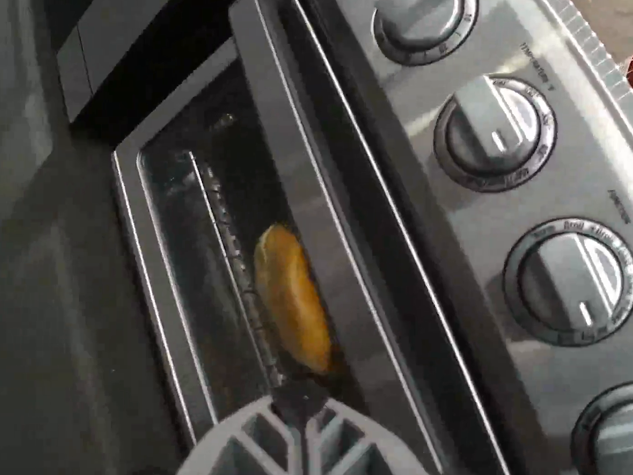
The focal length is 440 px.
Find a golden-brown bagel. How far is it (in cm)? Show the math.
Pixel: (288, 292)
Edge pixels: (267, 229), (314, 372)
Size in the image = √((314 - 267)² + (372 - 229)²) = 151 px
Real size ≈ 10.1 cm
Depth = focal length · real size / size in the image = 440 · 10.1 / 151 = 29.4 cm
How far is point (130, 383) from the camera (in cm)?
32.7
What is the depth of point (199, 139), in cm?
32.8
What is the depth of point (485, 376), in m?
0.19
